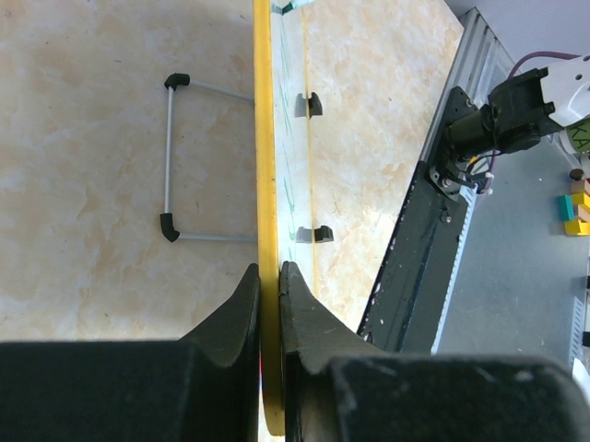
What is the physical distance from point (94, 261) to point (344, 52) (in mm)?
401

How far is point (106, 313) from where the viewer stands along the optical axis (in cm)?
30.4

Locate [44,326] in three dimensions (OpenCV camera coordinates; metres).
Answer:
(-0.183, 0.077, 0.278)

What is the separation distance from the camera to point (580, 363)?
0.754 meters

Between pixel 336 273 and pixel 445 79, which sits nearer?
pixel 336 273

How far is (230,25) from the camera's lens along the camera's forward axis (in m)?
0.423

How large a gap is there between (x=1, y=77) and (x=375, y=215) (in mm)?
405

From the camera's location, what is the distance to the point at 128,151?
1.101ft

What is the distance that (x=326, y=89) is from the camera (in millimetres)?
493

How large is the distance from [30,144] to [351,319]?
0.355m

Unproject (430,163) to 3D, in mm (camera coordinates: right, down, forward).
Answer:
(196, -84, 590)

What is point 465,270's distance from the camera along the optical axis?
59.4 cm

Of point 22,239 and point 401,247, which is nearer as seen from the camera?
point 22,239

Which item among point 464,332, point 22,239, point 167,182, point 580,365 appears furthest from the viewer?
point 580,365

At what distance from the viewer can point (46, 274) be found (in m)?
0.284

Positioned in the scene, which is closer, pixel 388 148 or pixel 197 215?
pixel 197 215

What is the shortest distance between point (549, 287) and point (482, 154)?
0.322 m

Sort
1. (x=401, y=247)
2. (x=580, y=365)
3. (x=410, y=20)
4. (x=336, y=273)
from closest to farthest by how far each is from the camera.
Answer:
(x=336, y=273), (x=401, y=247), (x=410, y=20), (x=580, y=365)

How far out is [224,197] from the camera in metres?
0.384

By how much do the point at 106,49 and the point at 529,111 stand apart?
0.481 metres

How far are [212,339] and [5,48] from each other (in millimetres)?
329

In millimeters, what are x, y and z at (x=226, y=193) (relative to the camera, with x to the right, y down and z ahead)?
(-67, -26, 385)

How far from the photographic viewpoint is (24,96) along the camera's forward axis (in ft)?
0.967
